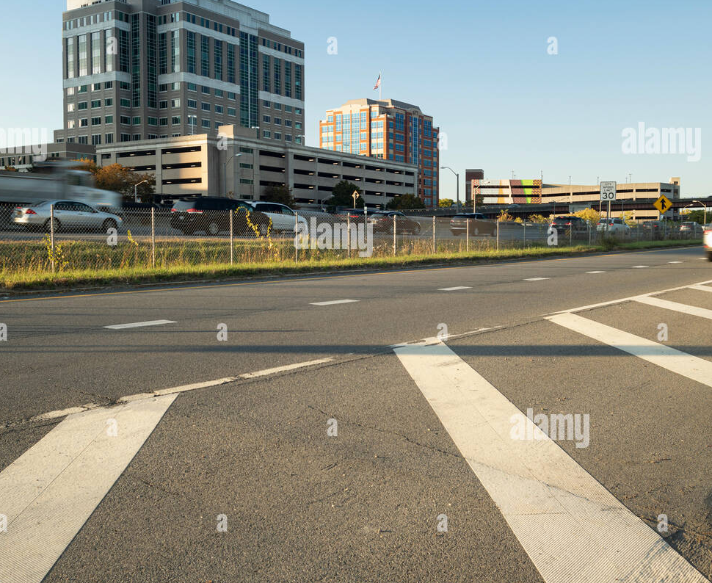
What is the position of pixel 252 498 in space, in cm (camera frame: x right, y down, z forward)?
(-53, 106, 344)

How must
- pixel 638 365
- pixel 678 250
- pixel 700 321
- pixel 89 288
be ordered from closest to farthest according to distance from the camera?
1. pixel 638 365
2. pixel 700 321
3. pixel 89 288
4. pixel 678 250

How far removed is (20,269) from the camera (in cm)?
1539

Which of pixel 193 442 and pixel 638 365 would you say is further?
pixel 638 365

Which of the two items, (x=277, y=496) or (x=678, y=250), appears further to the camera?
(x=678, y=250)

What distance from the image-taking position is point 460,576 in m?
2.76

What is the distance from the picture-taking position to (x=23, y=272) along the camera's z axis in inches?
584

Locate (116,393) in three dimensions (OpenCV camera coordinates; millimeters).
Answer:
(-1981, 839, 5469)

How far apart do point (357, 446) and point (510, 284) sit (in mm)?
11782

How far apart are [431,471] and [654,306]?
8975 mm

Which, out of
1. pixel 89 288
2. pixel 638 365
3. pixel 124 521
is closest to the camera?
pixel 124 521

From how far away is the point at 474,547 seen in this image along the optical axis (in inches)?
118

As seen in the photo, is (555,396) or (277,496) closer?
(277,496)

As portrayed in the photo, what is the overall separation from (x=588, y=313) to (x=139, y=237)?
1953 centimetres

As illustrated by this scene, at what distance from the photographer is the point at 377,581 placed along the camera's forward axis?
2706 millimetres

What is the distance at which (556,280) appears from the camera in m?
16.7

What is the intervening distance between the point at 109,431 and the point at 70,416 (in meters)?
0.54

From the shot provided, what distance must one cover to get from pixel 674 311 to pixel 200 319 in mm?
7485

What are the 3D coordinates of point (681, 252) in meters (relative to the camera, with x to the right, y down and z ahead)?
(15.68, -1.91, 32.71)

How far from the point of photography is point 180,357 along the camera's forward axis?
691cm

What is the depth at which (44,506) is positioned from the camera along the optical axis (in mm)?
3334

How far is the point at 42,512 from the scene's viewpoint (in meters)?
3.27

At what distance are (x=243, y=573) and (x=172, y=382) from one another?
3.31 meters
